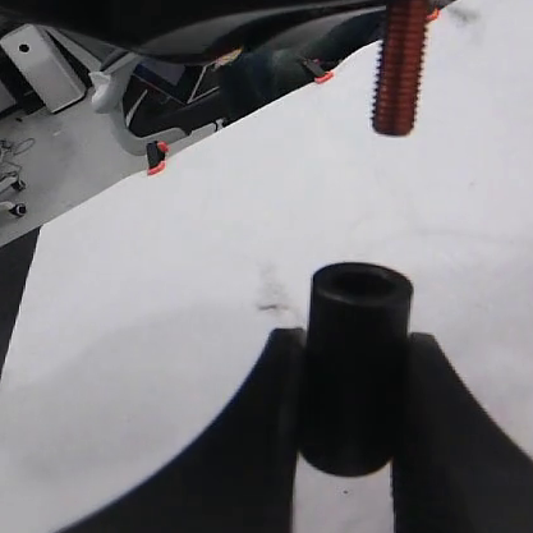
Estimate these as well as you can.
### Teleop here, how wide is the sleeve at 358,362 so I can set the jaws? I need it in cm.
1.7 cm

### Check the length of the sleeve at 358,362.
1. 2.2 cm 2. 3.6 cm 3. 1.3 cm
2

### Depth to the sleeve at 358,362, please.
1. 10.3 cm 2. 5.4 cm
1

